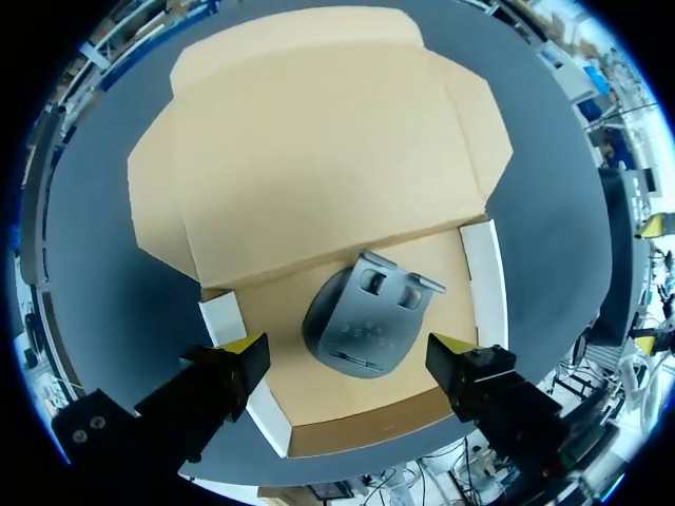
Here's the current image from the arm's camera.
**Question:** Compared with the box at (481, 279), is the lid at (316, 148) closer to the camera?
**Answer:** Yep

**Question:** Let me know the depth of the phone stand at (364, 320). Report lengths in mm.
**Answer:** About 145 mm from the camera.

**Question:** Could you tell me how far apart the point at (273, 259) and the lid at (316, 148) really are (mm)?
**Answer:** 67 mm

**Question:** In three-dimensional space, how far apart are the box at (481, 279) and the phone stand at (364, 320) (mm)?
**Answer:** roughly 105 mm

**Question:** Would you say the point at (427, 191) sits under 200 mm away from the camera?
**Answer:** Yep

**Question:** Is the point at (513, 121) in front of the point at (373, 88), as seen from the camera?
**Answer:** Nope

